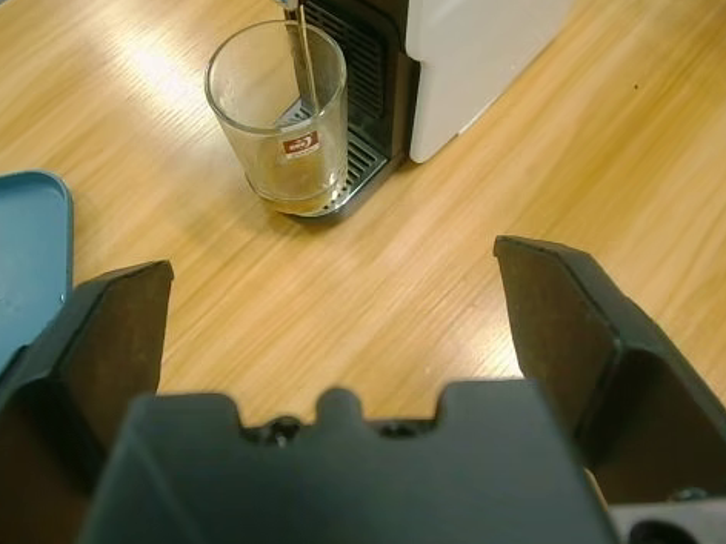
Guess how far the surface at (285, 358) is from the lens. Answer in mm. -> 284 mm
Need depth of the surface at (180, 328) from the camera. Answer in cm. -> 29.3 cm
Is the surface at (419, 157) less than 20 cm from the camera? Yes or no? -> No
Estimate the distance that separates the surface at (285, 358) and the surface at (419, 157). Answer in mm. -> 164 mm
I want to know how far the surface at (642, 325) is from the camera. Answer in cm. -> 8.0 cm
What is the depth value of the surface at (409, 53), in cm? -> 23.1 cm
